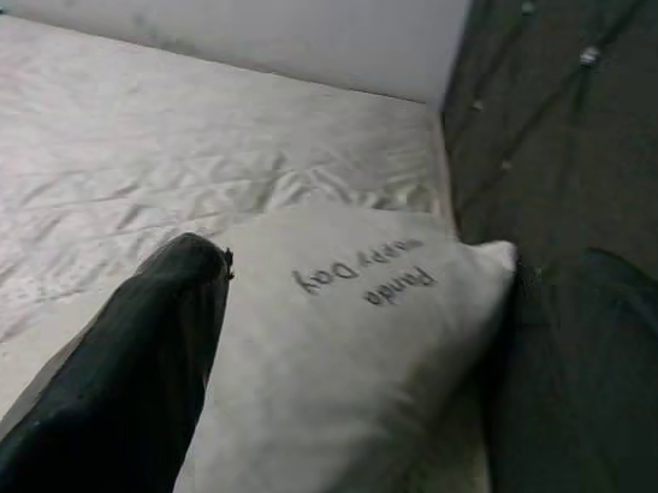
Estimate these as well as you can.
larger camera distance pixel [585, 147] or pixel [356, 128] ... Pixel [356, 128]
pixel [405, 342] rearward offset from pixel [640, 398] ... 330 mm
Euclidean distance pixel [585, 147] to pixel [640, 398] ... 387 mm
